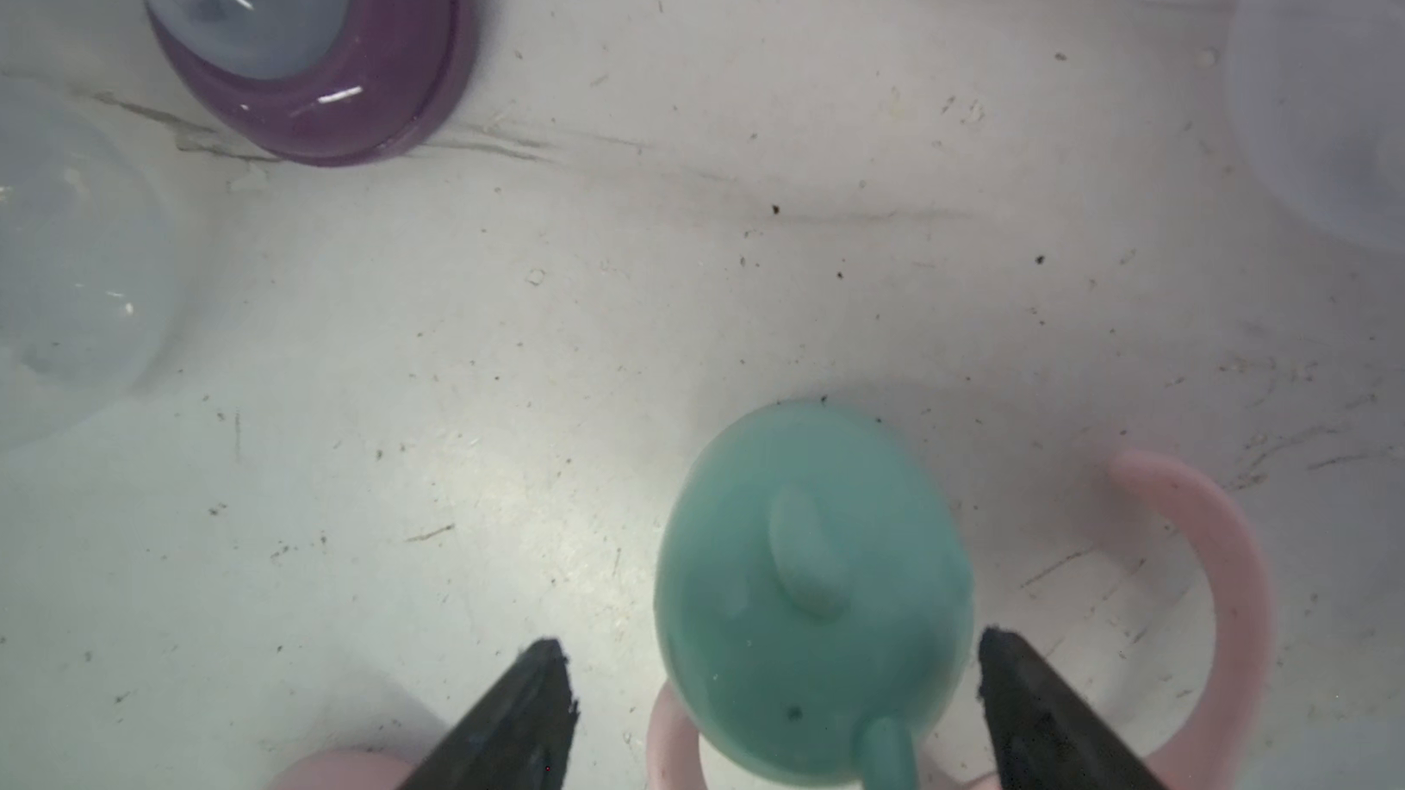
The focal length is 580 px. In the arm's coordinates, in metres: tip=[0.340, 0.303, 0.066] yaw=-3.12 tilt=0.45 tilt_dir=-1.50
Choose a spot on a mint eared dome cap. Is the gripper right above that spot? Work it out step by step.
Mint eared dome cap: at (813, 594)
Spot straight below the gripper: (774, 669)
Gap right in the image ≈ 0.006 m
Gap up in the image ≈ 0.013 m
Image right, in the arm's axes = (cos(yaw), sin(yaw)) = (cos(-3.12), sin(-3.12)) = (-1.000, -0.022)
Image up, in the arm's axes = (-sin(yaw), cos(yaw)) = (0.022, -1.000)
Move = gap right * image right + gap up * image up = 0.006 * (-1.000, -0.022) + 0.013 * (0.022, -1.000) = (-0.006, -0.013) m
New position = tip + move = (0.340, 0.303) + (-0.006, -0.013) = (0.334, 0.290) m
Distance to move = sqrt((-0.006)^2 + (-0.013)^2) = 0.014 m
Lined up (within 0.02 m)? 0.014 < 0.02, so yes
